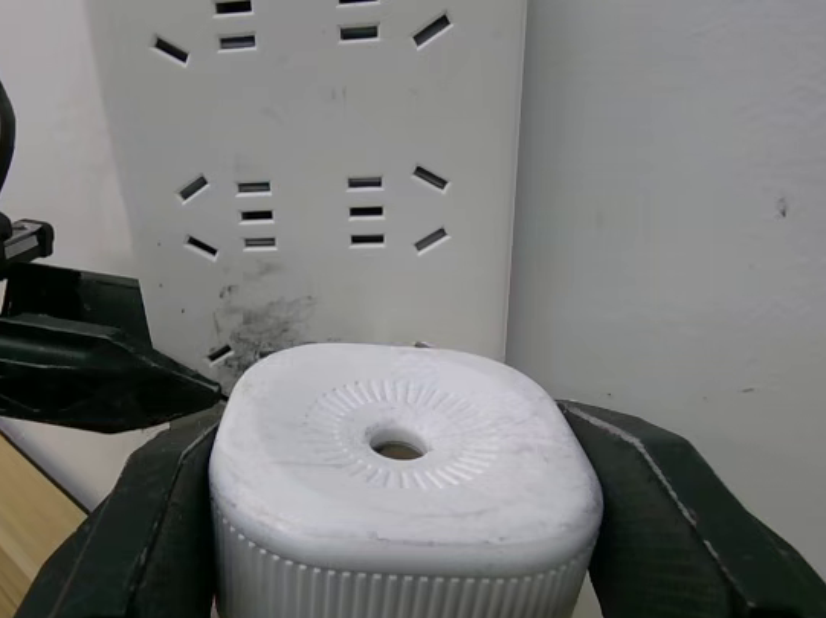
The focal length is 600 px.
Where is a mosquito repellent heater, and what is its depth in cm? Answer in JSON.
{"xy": [400, 527], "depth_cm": 6.9}
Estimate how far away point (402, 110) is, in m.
0.11
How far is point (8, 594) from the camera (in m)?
0.37
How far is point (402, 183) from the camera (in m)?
0.11
